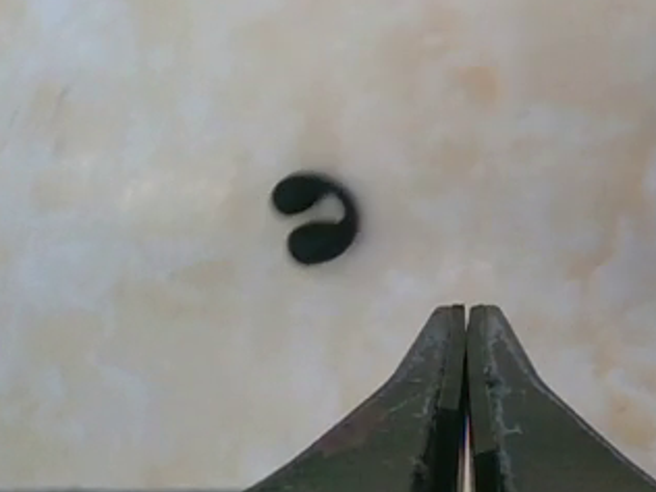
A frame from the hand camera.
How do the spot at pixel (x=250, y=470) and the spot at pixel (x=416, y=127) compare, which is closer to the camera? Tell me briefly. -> Closer: the spot at pixel (x=416, y=127)
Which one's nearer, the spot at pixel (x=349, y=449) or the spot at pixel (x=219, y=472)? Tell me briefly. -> Pretty sure it's the spot at pixel (x=349, y=449).
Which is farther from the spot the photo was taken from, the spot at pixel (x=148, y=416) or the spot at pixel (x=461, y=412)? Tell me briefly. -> That would be the spot at pixel (x=148, y=416).
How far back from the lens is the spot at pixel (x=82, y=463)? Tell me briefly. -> The spot at pixel (x=82, y=463) sits about 0.309m away.
